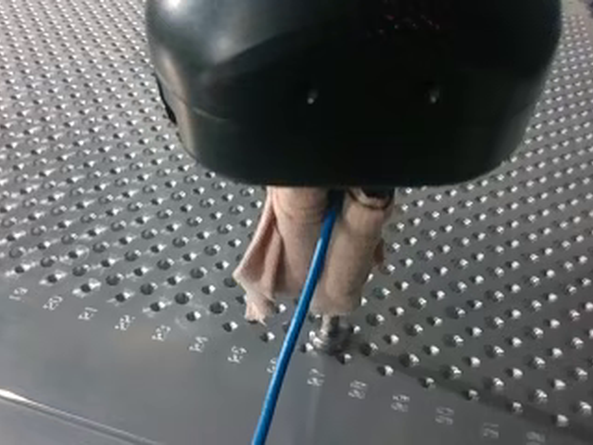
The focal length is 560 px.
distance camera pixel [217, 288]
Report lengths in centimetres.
30.3
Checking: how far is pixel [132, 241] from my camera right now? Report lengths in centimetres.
32.6
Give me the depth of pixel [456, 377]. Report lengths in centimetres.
27.0
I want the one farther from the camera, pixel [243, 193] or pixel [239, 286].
pixel [243, 193]
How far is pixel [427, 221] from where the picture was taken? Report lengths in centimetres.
36.0
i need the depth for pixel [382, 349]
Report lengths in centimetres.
27.9
